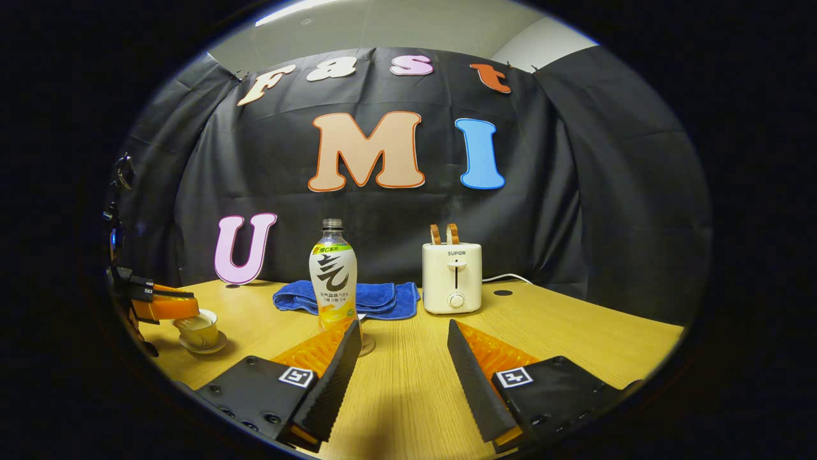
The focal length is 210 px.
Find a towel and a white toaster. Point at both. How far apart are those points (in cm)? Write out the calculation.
Towel: at (384, 301), depth ≈ 41.1 cm
White toaster: at (452, 260), depth ≈ 37.5 cm
Difference in the image plane ≈ 16.7 cm
Depth difference = 41.1 - 37.5 = 3.6 cm
Straight-line distance = √(difference in the image plane² + depth difference²) = √(16.7² + 3.6²) = 17.1 cm
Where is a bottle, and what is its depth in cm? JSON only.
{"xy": [333, 260], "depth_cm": 21.8}
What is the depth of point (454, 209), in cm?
60.5
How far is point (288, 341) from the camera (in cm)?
23.9
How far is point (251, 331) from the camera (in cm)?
24.0
